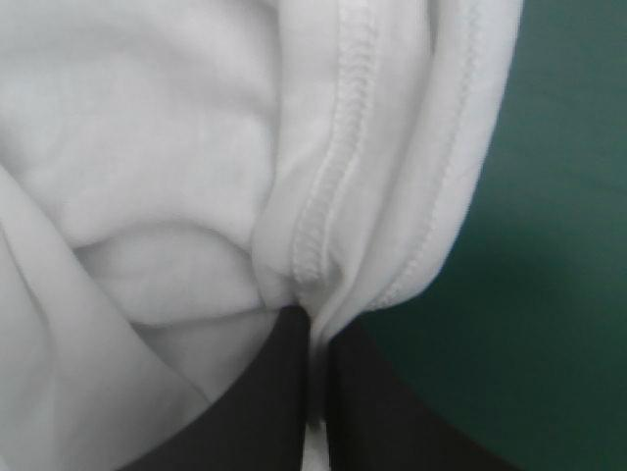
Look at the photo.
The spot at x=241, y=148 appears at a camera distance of 10.6 cm.
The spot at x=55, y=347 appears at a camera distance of 11.7 cm.
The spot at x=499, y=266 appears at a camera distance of 10.4 cm.
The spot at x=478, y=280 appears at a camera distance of 10.6 cm.
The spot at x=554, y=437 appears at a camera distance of 11.5 cm.
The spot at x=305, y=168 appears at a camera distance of 10.2 cm.
